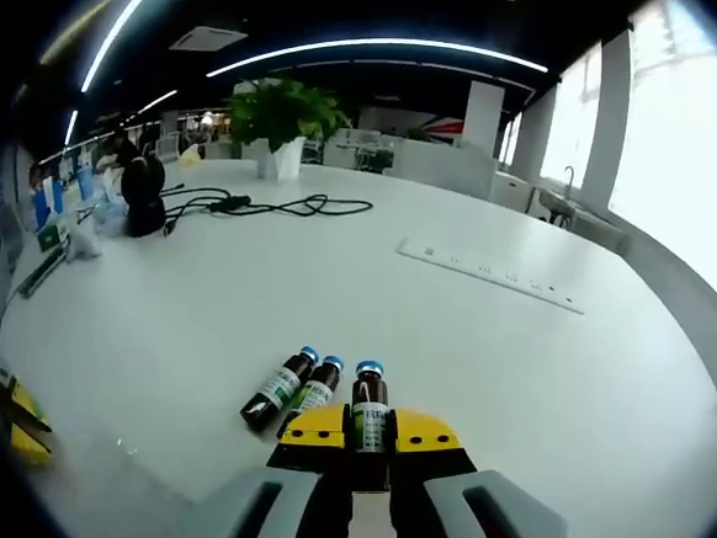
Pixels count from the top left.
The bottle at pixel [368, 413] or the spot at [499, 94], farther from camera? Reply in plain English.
Checking the bottle at pixel [368, 413] against the spot at [499, 94], the farther from the camera turns out to be the spot at [499, 94].

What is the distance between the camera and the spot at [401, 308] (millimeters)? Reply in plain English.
Seen from the camera, the spot at [401, 308] lies at a depth of 253 mm.

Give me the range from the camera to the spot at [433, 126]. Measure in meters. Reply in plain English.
From the lens, the spot at [433, 126] is about 5.131 m away.

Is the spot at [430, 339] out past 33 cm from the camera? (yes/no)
No

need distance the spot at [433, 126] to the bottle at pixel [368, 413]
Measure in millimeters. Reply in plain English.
Straight-line distance, the spot at [433, 126] to the bottle at pixel [368, 413]: 6258 mm.

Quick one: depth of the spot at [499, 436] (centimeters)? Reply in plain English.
From the viewpoint of this photo, the spot at [499, 436] is 13.2 cm away.

